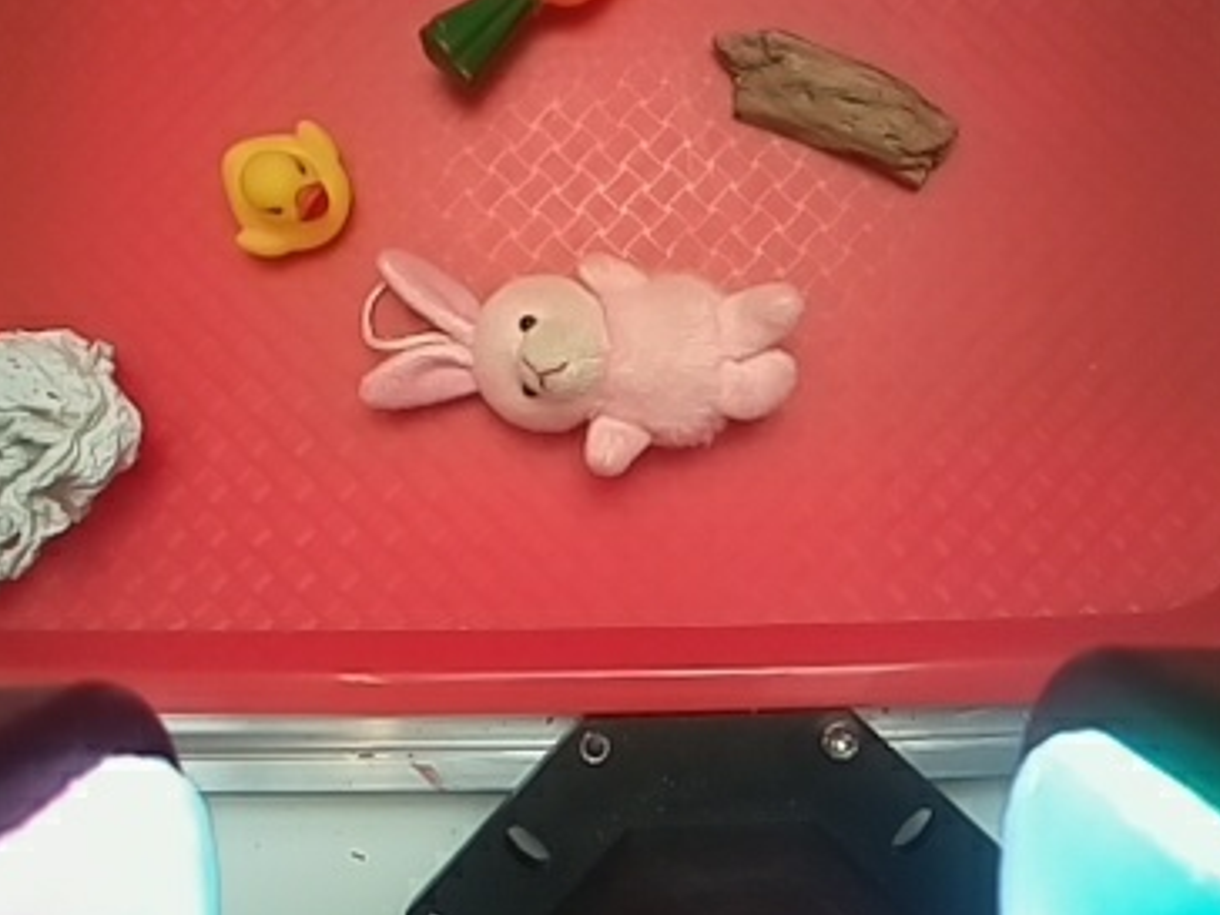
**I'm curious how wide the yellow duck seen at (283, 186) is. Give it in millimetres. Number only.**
30

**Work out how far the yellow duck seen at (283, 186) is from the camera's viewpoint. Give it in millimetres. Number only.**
276

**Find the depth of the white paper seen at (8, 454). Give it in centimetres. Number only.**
27.7

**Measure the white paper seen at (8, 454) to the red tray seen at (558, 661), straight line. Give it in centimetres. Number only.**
14.9

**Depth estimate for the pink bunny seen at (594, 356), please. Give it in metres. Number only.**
0.259

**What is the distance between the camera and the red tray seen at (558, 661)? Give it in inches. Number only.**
10.9

